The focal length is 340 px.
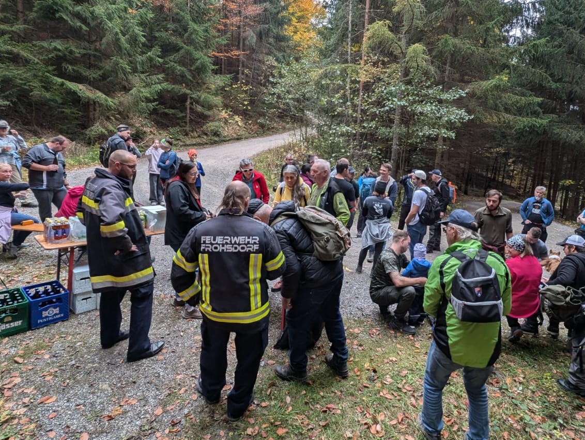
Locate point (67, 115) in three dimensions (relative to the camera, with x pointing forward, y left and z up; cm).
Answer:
(1538, 945, 455)

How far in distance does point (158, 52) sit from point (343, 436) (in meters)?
18.9

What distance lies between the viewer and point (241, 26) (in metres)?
23.9

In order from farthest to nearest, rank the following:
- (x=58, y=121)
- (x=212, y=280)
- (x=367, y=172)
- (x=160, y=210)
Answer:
(x=58, y=121) → (x=367, y=172) → (x=160, y=210) → (x=212, y=280)

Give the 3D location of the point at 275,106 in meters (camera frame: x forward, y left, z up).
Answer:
(24.68, 1.15, 8.45)

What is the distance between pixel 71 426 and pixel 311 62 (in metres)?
14.7

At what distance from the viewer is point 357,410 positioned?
3.71 meters

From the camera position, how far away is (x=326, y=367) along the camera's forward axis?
4297 millimetres

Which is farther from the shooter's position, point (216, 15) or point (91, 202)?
point (216, 15)

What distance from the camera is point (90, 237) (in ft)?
12.7

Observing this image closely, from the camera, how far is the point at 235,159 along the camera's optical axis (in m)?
17.7

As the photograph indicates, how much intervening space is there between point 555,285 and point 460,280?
2.56m

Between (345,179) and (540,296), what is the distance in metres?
3.45

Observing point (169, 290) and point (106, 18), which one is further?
point (106, 18)

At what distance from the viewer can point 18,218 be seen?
244 inches

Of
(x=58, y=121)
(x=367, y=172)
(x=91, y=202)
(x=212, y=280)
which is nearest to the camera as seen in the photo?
(x=212, y=280)

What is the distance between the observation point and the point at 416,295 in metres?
4.95

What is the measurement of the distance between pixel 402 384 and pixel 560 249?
8202 mm

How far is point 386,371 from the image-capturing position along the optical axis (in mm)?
4301

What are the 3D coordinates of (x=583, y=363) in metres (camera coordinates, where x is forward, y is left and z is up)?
(3.82, -3.42, -1.68)

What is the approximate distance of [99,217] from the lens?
3.67 meters

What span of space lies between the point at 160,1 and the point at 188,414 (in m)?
21.1

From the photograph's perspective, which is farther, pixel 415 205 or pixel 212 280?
pixel 415 205
